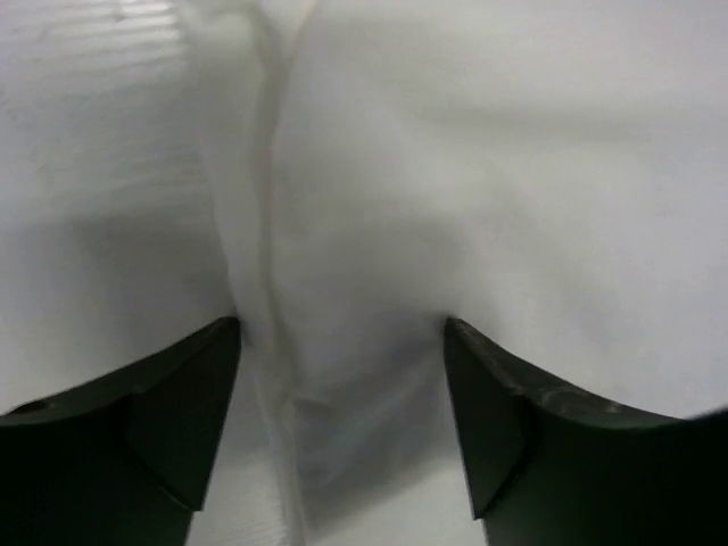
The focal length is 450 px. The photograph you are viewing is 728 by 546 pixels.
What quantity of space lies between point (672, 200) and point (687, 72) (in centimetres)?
4.9

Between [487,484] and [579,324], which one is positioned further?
[579,324]

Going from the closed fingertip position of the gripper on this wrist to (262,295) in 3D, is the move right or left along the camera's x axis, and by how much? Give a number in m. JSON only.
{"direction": "left", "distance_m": 0.025}

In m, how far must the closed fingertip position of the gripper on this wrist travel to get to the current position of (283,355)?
0.024

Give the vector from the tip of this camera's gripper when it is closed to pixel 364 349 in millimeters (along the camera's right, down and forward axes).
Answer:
(9, 10, 14)

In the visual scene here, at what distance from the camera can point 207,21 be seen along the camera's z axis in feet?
0.372

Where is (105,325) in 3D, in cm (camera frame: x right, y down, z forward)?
(-7.9, 1.5, 14.0)

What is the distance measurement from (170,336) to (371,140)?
91 millimetres

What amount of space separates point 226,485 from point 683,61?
0.761 feet

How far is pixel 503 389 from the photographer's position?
8.8cm

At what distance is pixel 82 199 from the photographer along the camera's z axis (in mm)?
123

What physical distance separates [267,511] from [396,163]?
0.512 feet

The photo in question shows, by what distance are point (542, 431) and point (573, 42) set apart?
0.128 m

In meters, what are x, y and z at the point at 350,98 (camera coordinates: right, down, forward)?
(-0.001, -0.052, 0.130)

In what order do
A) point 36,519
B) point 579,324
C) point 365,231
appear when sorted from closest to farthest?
point 36,519 < point 365,231 < point 579,324

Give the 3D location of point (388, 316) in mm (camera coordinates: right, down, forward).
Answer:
(12, 14, 162)

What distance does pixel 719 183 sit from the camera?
181 millimetres

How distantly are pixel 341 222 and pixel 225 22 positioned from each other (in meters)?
0.064

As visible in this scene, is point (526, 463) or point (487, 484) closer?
point (526, 463)

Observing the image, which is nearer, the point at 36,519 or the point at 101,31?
the point at 36,519

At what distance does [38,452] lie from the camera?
58 millimetres

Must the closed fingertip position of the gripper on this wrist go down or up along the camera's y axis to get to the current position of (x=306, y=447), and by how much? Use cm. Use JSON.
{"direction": "down", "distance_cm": 5.1}

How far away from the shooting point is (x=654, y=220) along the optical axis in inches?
7.12

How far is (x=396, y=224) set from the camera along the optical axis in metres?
0.151

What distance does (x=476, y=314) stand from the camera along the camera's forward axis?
17.5cm

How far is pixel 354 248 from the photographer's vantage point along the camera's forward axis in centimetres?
15.0

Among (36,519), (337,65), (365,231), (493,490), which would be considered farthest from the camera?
(365,231)
